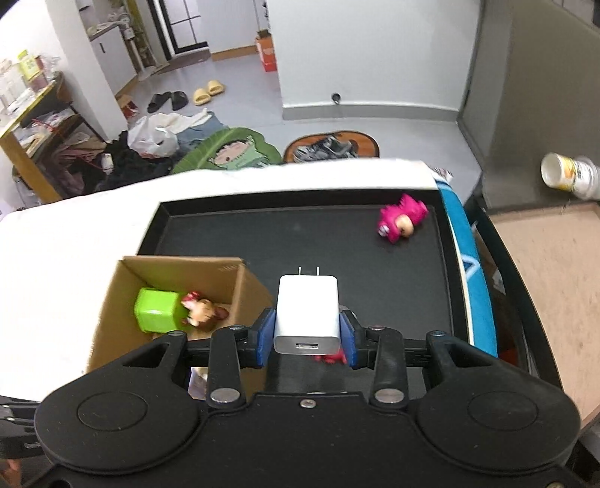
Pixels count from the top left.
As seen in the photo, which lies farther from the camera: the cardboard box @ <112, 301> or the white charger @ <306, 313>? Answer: The cardboard box
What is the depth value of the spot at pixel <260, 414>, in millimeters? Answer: 51 millimeters
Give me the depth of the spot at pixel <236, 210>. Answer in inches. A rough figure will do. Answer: 16 inches
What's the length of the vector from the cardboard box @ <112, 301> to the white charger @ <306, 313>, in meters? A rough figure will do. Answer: 0.24 meters
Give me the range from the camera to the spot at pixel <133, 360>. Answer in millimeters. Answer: 68 millimeters
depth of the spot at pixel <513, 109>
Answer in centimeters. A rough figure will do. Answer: 34 centimeters
